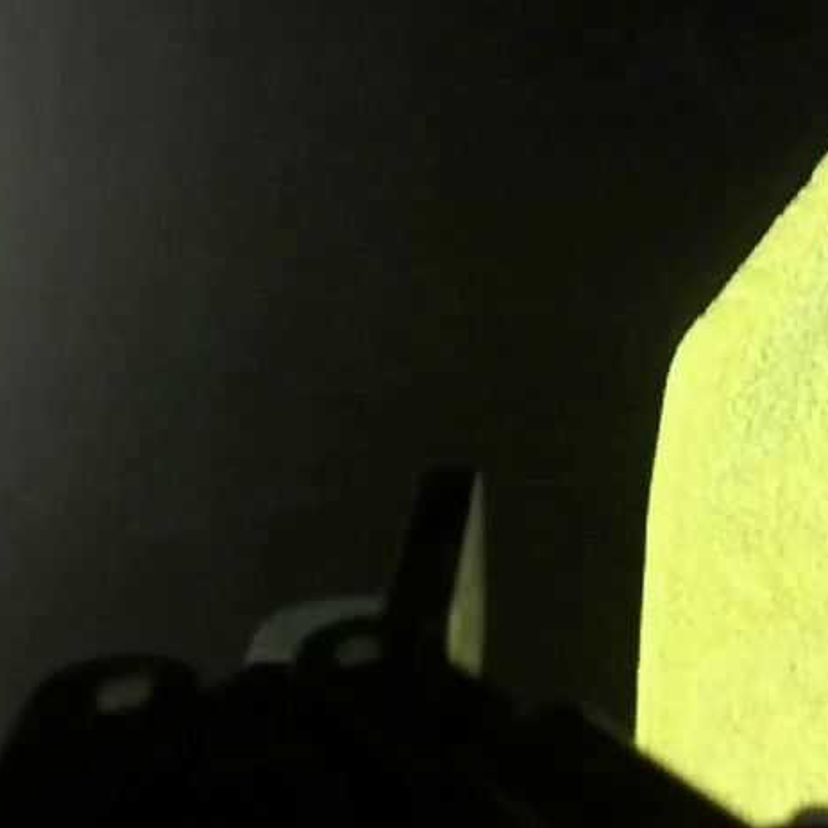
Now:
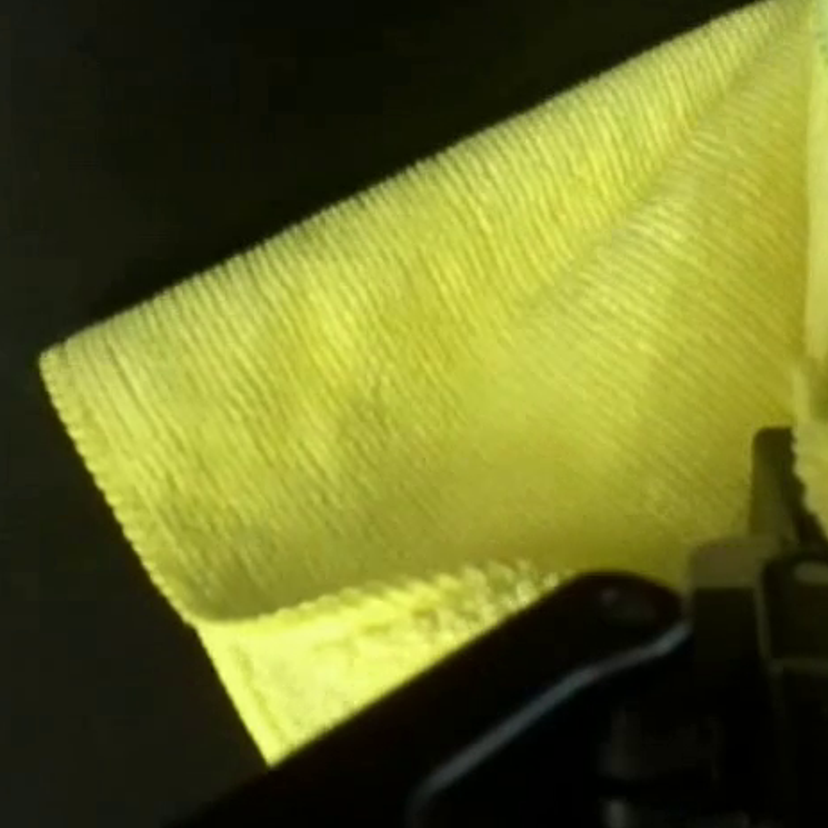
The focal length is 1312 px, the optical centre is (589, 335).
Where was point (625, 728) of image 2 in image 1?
on the gripper
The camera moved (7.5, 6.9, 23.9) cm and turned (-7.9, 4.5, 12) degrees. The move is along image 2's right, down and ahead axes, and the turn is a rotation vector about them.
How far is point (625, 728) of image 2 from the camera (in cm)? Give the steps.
Match in image 1: it moves with the camera, so can't triangulate
Depth ~ 11.7 cm
